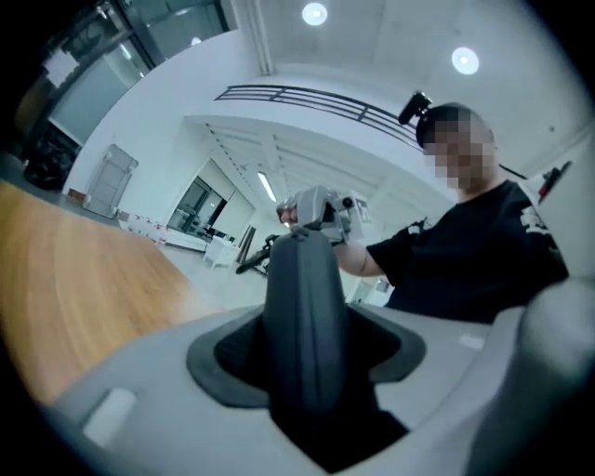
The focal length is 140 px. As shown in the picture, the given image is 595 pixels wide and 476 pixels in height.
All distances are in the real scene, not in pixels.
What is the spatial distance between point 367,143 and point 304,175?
1358 millimetres

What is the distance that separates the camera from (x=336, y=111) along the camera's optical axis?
5.011 ft

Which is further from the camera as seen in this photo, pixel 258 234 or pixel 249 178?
pixel 258 234

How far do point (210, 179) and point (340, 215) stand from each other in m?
4.114

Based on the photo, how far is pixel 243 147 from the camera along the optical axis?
7.924 ft

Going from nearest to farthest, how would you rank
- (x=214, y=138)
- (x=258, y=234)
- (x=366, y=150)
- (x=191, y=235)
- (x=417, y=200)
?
1. (x=366, y=150)
2. (x=417, y=200)
3. (x=214, y=138)
4. (x=191, y=235)
5. (x=258, y=234)

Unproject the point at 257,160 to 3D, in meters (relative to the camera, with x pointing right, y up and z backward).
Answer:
(-0.955, 1.569, -2.632)

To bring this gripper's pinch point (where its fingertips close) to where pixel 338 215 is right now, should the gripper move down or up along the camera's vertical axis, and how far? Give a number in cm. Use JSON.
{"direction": "up", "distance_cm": 8.4}

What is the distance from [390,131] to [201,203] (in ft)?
14.373

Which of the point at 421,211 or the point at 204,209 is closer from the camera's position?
the point at 421,211

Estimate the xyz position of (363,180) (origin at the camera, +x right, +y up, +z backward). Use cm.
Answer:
(86.1, 78.9, -184.9)

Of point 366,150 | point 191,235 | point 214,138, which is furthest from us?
point 191,235

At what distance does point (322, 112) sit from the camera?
4.408 ft

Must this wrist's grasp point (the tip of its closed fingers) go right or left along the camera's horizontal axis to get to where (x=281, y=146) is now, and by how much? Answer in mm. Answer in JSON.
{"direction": "left", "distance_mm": 368}

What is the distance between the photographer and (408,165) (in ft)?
3.881

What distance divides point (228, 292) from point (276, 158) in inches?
108.32

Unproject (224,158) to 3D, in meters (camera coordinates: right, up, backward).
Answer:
(-1.968, 1.918, -2.946)

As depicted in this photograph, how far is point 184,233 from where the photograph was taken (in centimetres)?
285.6

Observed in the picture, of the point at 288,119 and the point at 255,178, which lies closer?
the point at 288,119

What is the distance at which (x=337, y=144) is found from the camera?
130.2 cm

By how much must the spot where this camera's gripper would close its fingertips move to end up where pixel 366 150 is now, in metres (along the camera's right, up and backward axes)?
(0.625, 0.918, -1.107)

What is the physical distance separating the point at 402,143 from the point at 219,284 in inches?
154.00

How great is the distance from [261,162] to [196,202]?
83.34 inches

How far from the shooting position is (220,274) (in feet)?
10.293

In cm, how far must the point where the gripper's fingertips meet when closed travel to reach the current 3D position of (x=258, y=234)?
503.1

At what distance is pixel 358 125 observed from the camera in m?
1.281

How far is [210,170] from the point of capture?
2.996 m
